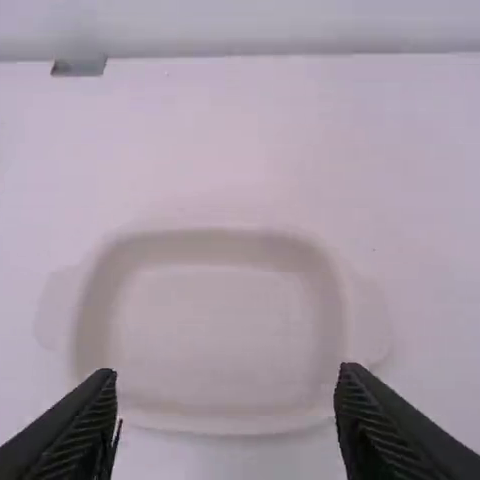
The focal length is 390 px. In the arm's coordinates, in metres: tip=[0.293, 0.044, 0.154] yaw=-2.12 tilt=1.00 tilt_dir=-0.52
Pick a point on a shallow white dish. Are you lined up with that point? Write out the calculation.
Shallow white dish: pixel (214, 320)
Spot straight below the gripper: (245, 446)
Gap right in the picture ≈ -0.021 m
Gap up in the picture ≈ 0.087 m
Picture right, in the arm's axes = (cos(yaw), sin(yaw)) = (cos(-2.12), sin(-2.12)) = (-0.522, -0.853)
Picture up, in the arm's axes = (-sin(yaw), cos(yaw)) = (0.853, -0.522)
Move = gap right · picture right + gap up · picture up = -0.021 · (-0.522, -0.853) + 0.087 · (0.853, -0.522) = (0.085, -0.028) m
Goal = tip + move = (0.293, 0.044) + (0.085, -0.028) = (0.378, 0.016) m
Distance to move = √(0.085² + (-0.028)²) = 0.089 m
Lined up (within 0.02 m)? 0.089 ≥ 0.02, so no
